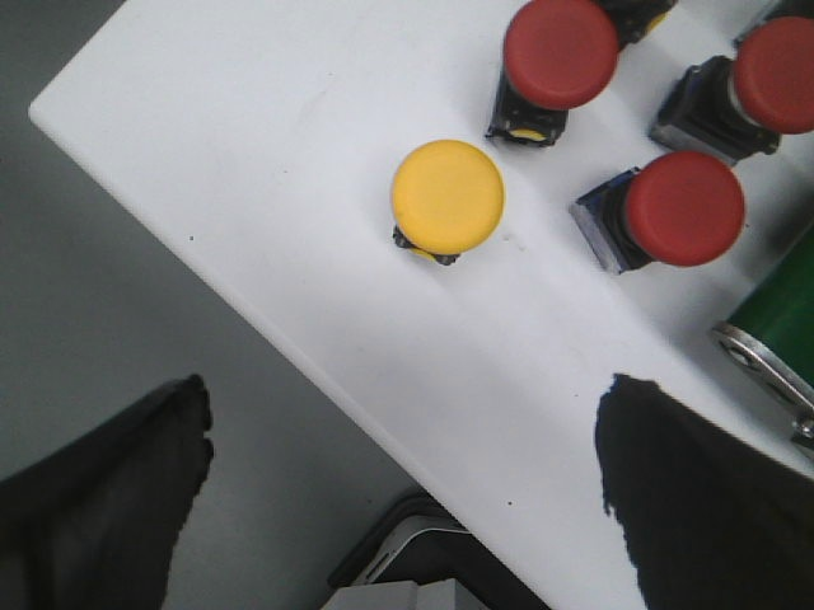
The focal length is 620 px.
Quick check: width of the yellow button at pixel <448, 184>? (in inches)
roughly 1.5 in
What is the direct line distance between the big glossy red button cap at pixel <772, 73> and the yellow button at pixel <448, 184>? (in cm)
roughly 11.2 cm
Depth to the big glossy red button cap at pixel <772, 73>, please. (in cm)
roughly 20.5 cm
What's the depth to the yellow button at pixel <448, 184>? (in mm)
roughly 206 mm
